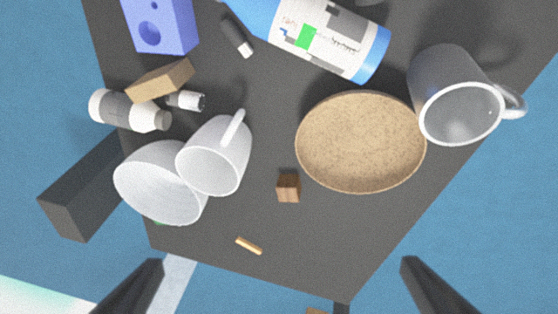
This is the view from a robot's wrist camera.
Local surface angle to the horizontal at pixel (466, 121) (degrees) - 90 deg
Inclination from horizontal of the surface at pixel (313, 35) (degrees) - 8 deg
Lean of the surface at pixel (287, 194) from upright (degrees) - 90 deg
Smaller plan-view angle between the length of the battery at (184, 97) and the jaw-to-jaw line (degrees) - 7 deg
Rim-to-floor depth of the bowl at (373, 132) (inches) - 1.7in
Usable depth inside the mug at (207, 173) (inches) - 3.2in
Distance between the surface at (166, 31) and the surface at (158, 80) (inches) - 2.4in
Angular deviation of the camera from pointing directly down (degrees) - 42 deg
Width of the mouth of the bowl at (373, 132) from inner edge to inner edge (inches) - 6.3in
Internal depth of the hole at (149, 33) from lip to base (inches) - 0.8in
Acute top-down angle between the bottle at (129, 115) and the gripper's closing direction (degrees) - 9 deg
